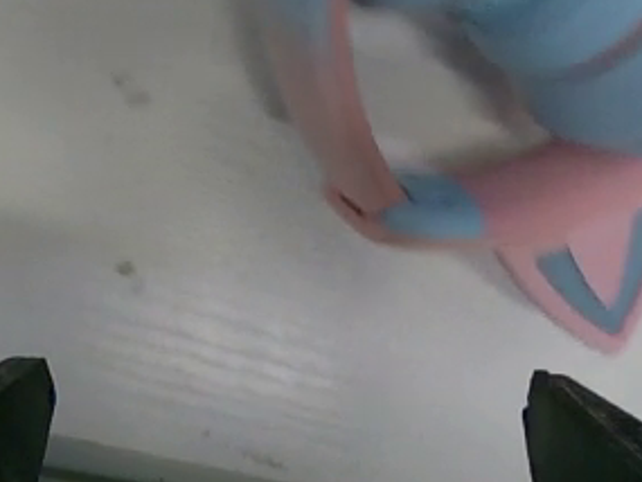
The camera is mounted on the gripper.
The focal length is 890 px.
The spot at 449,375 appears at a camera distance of 10 in.
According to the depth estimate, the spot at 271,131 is 8 in from the camera.
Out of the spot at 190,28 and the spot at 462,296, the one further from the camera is the spot at 462,296.
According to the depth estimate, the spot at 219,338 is 9 in from the camera.
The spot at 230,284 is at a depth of 8 in.
